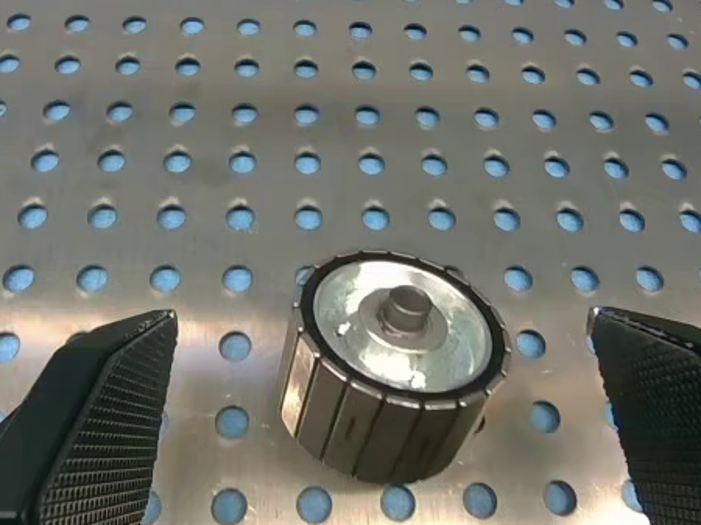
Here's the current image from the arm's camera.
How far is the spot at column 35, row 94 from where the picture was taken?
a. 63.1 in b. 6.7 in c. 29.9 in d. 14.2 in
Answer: b
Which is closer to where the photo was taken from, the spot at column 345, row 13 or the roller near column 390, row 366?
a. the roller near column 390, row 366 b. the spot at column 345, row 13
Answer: a
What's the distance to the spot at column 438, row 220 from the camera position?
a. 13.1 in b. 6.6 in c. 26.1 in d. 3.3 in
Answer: b
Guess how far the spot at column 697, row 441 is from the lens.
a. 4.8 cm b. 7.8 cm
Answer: b
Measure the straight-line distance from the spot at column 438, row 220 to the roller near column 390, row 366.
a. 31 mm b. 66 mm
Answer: b
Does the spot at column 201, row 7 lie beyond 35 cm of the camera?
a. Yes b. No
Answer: b
